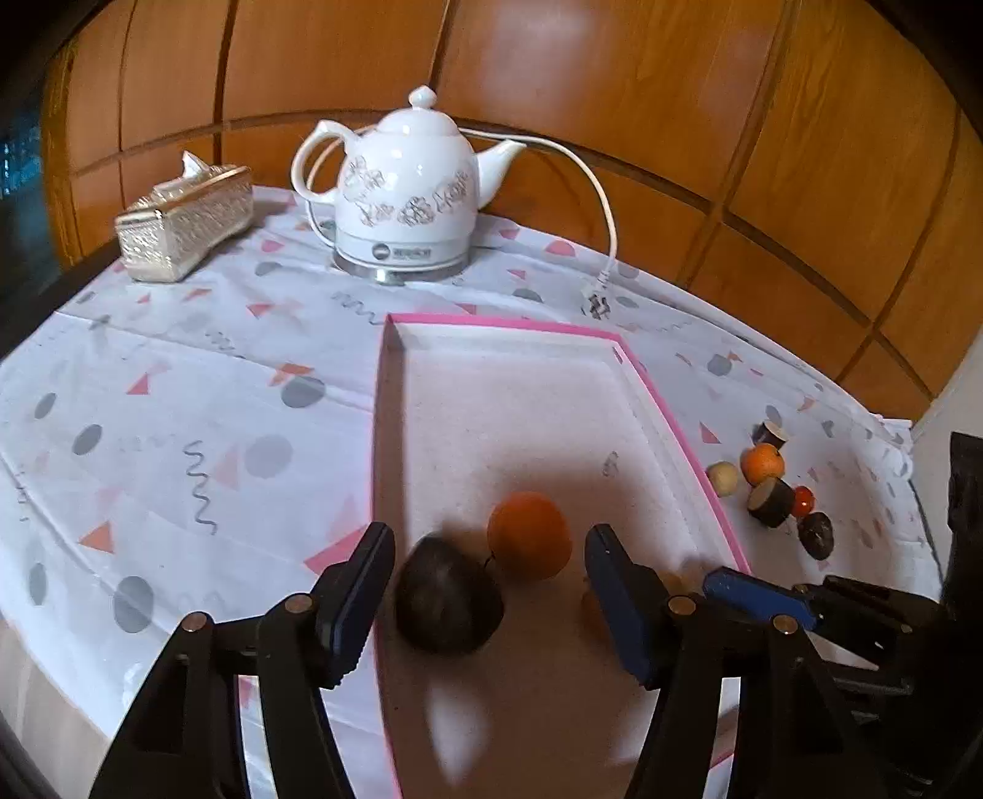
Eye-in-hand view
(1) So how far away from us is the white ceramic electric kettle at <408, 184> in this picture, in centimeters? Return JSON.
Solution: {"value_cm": 27}
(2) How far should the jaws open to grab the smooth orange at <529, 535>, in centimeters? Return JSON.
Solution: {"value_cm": 4}
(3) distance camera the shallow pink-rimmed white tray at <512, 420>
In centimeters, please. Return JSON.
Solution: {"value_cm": 24}
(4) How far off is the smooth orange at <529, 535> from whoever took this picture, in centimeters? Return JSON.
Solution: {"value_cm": 15}
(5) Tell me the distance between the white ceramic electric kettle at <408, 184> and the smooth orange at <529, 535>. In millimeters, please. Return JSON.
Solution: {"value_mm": 298}
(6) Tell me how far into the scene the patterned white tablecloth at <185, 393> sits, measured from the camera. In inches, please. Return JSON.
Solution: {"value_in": 8}
